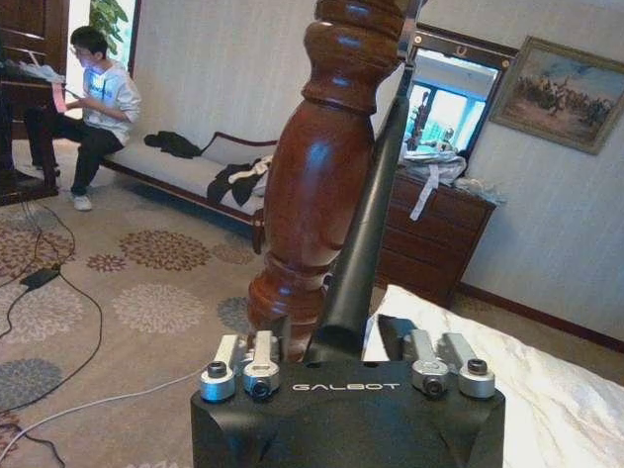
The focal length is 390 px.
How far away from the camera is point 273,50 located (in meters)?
3.233

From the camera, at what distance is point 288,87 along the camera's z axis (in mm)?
3284

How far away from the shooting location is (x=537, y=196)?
3.031 meters

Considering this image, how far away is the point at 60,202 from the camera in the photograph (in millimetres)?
2785

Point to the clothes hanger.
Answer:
(363, 234)

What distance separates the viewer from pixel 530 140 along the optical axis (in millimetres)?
2937

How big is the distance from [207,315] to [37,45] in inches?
128.78

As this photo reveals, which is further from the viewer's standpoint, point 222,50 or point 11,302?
point 222,50

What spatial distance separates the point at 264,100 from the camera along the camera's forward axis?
336.8 centimetres

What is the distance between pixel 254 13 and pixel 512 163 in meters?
2.393

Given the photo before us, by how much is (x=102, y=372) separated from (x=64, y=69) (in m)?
3.564

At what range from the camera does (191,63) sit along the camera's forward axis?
3444mm

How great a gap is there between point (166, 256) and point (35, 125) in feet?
4.528

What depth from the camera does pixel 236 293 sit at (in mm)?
2377

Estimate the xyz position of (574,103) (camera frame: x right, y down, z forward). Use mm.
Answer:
(1896, -945, 2799)

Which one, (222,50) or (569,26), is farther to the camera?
(222,50)

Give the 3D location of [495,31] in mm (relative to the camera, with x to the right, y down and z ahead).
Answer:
(1326, -1462, 2798)
